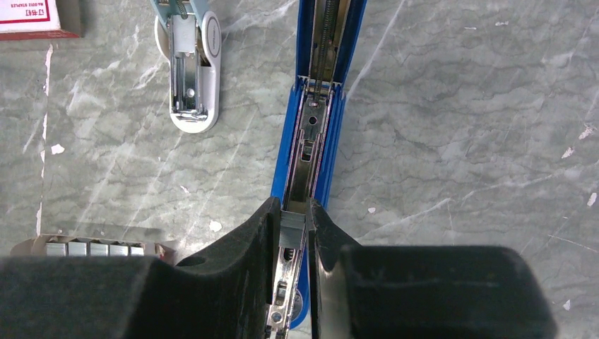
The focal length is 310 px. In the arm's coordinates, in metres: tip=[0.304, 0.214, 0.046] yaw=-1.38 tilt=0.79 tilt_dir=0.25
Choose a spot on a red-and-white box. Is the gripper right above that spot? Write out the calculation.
Red-and-white box: pixel (34, 19)
Going straight down, the gripper lands at: (295, 202)
Offset right in the picture ≈ -0.146 m
Offset up in the picture ≈ 0.099 m
Picture right, in the arm's axes = (cos(yaw), sin(yaw)) = (cos(-1.38), sin(-1.38)) = (0.190, -0.982)
Picture up, in the arm's axes = (-sin(yaw), cos(yaw)) = (0.982, 0.190)
Move = offset right · picture right + offset up · picture up = -0.146 · (0.190, -0.982) + 0.099 · (0.982, 0.190) = (0.069, 0.162) m
Target = tip + move = (0.304, 0.214) + (0.069, 0.162) = (0.373, 0.376) m
Length of the move = √(0.069² + 0.162²) = 0.176 m
Lined up (within 0.02 m)? 0.176 ≥ 0.02, so no
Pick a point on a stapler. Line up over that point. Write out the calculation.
Stapler: pixel (186, 22)
Going straight down, the gripper lands at: (295, 202)
Offset right in the picture ≈ -0.057 m
Offset up in the picture ≈ 0.094 m
Picture right, in the arm's axes = (cos(yaw), sin(yaw)) = (cos(-1.38), sin(-1.38)) = (0.190, -0.982)
Picture up, in the arm's axes = (-sin(yaw), cos(yaw)) = (0.982, 0.190)
Move = offset right · picture right + offset up · picture up = -0.057 · (0.190, -0.982) + 0.094 · (0.982, 0.190) = (0.081, 0.074) m
Target = tip + move = (0.304, 0.214) + (0.081, 0.074) = (0.385, 0.288) m
Length of the move = √(0.081² + 0.074²) = 0.110 m
Lined up already (within 0.02 m)? 0.110 ≥ 0.02, so no
